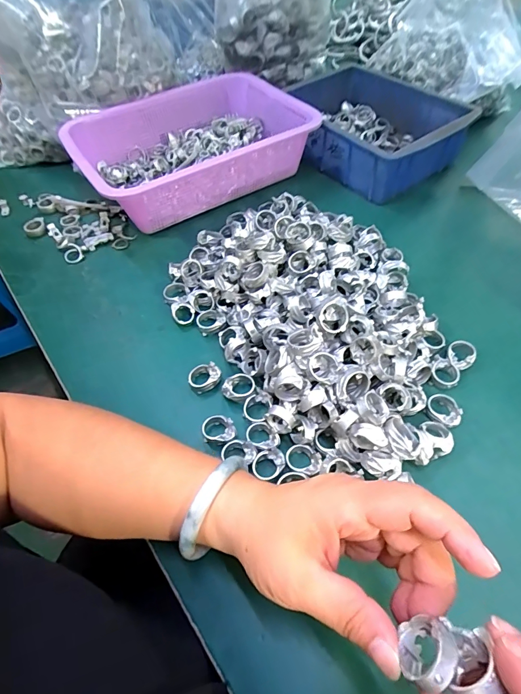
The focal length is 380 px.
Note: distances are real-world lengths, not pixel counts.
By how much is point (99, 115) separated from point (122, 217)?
0.151 m

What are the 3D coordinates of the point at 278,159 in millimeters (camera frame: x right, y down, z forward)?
(25, -250, 508)

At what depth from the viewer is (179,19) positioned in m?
0.710

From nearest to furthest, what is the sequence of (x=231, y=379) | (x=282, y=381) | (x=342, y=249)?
(x=282, y=381), (x=231, y=379), (x=342, y=249)

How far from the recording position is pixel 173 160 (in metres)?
0.540

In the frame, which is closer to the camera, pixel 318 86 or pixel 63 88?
pixel 63 88

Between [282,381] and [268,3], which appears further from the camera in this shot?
[268,3]

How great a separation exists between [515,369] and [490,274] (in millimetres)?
131

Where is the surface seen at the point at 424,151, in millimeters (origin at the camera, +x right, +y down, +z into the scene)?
(204, -242, 473)

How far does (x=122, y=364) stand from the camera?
0.383 m

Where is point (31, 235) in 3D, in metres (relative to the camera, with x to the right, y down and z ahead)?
(-0.297, -0.145, 0.495)

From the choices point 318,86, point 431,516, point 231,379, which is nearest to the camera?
point 431,516

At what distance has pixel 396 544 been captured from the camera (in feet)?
0.615

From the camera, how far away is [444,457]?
301 millimetres

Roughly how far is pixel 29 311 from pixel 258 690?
40.3 centimetres

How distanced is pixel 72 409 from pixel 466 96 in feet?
2.139

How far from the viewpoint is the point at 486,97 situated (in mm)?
585

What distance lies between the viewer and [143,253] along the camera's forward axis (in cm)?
47.3

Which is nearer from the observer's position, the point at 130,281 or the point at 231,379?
the point at 231,379

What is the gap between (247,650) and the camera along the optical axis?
0.240 m

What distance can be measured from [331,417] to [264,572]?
5.29 inches

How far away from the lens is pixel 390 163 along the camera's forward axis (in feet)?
1.517

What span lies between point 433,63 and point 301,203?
0.323 m
